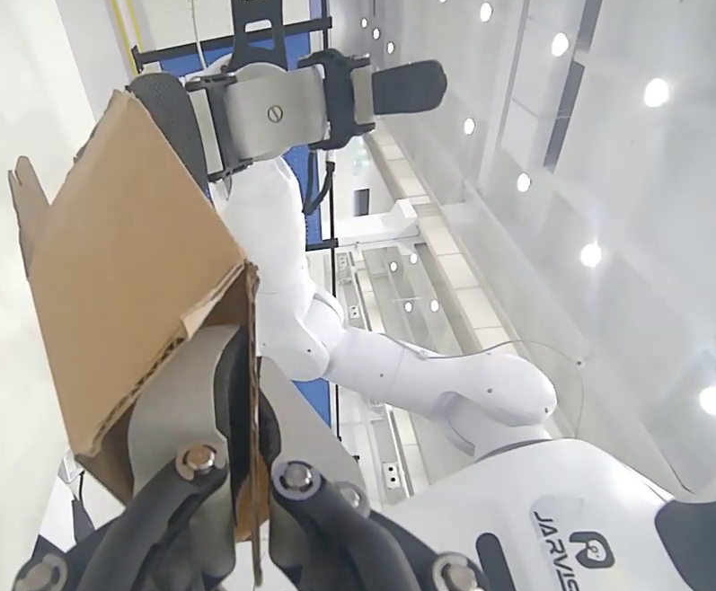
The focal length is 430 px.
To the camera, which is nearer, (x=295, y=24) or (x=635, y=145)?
(x=295, y=24)

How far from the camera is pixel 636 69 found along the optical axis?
417.9 centimetres

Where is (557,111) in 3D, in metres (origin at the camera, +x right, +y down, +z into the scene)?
(1.945, -1.804, 5.035)

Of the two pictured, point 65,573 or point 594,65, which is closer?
point 65,573

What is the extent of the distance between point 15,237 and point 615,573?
582 mm

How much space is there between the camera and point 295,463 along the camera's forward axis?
87 mm

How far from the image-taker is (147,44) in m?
2.577

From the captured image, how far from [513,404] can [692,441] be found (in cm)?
432.5

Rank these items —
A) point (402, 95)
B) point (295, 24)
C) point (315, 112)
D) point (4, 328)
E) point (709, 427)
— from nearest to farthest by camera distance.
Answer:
1. point (402, 95)
2. point (315, 112)
3. point (4, 328)
4. point (295, 24)
5. point (709, 427)

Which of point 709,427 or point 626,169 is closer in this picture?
point 709,427

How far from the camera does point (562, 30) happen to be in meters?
4.772

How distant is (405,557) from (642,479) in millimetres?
523

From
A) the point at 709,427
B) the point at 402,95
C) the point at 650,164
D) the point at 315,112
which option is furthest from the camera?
the point at 650,164

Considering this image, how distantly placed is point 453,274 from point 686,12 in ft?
10.843

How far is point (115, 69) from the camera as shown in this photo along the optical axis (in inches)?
88.01

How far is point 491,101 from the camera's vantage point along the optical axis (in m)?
5.685

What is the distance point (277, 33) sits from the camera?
30.2cm

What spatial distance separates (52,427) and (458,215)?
646.1 centimetres

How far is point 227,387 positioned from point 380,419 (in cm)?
563.7

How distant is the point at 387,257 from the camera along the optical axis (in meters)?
6.807

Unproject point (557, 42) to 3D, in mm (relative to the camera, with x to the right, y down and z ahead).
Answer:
(1872, -2398, 4868)

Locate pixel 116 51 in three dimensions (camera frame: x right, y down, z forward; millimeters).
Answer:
(-1298, -1354, 2282)

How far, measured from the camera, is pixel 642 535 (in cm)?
39.7
